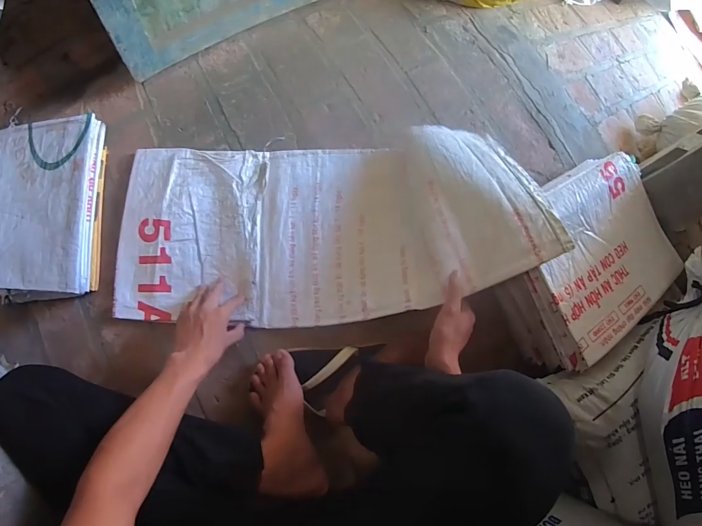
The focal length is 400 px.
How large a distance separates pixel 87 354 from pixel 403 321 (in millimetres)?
567

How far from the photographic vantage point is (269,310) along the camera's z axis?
661 millimetres

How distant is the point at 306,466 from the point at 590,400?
42.6 centimetres

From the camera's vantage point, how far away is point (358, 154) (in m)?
0.74

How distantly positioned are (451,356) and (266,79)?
0.62 m

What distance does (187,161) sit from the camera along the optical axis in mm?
670

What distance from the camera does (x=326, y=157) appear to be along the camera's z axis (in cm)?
72.6

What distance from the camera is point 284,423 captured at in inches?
21.35

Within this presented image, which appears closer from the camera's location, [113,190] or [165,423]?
[165,423]

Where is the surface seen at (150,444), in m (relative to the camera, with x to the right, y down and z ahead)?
(-0.207, 0.202, 0.364)

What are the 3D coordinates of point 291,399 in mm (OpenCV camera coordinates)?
(-83, 204, 574)

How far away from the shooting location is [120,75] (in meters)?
0.68

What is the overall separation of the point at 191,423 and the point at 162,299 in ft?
0.83

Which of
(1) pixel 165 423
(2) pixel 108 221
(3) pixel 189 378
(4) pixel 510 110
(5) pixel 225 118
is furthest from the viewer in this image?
(4) pixel 510 110

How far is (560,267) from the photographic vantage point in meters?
0.57

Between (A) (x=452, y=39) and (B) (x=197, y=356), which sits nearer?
(B) (x=197, y=356)

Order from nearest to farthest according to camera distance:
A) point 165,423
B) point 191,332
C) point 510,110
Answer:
point 165,423 < point 191,332 < point 510,110

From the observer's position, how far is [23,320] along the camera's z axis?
58.4 centimetres

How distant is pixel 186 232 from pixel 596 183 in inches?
28.49

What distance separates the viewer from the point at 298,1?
0.74m

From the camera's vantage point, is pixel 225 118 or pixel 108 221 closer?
pixel 108 221

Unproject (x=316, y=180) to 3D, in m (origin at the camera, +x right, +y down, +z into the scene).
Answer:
(-0.061, -0.148, 0.716)

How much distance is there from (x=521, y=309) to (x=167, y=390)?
547mm
